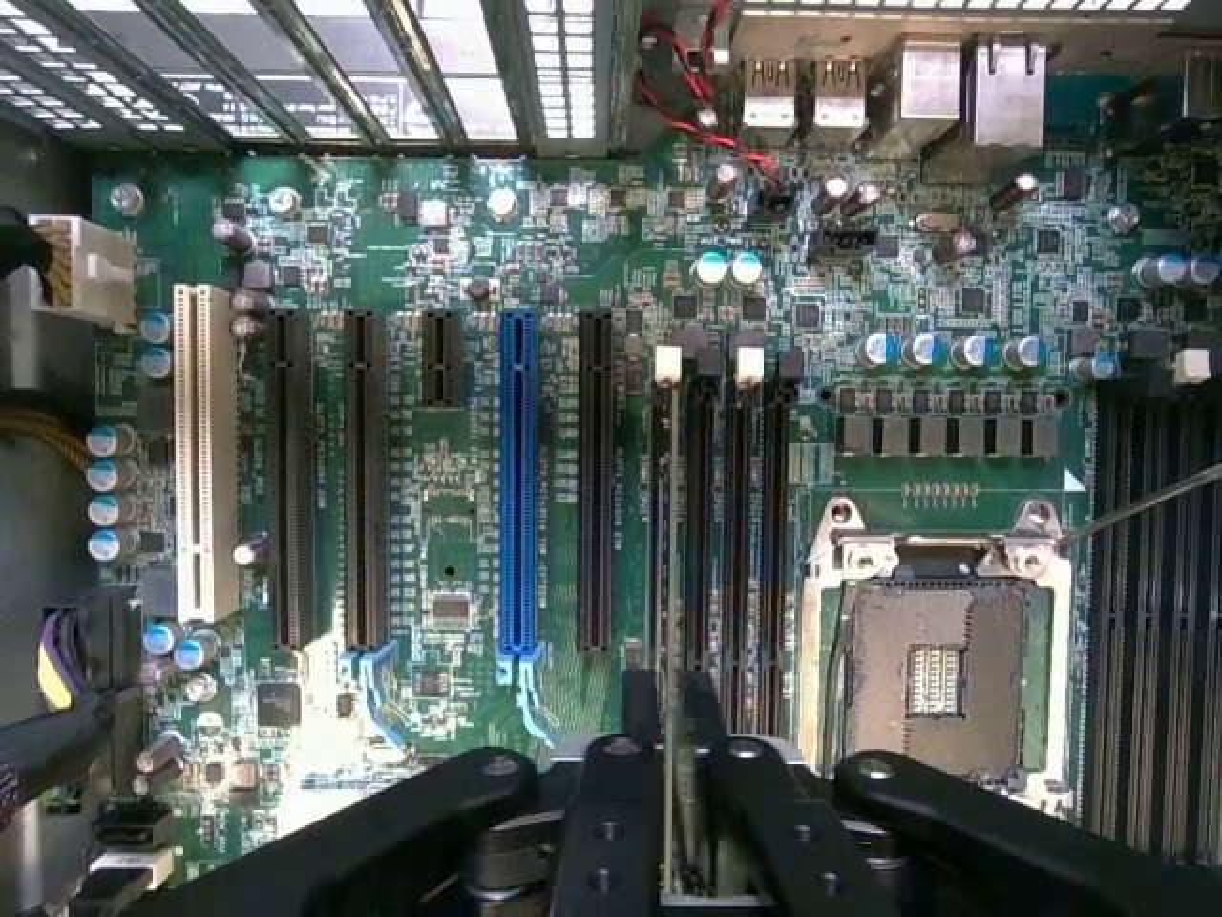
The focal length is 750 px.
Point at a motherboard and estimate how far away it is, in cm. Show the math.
Pixel: (499, 438)
Endpoints: (95, 520), (1090, 495)
Size in the image = sqrt((1090 - 95)**2 + (520 - 495)**2) = 995 px
Physical size ~ 26.9 cm
Depth = focal length * physical size / size in the image = 750 * 26.9 / 995 = 20.3 cm
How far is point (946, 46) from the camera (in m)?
0.174
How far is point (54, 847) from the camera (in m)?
0.196
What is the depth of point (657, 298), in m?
0.204
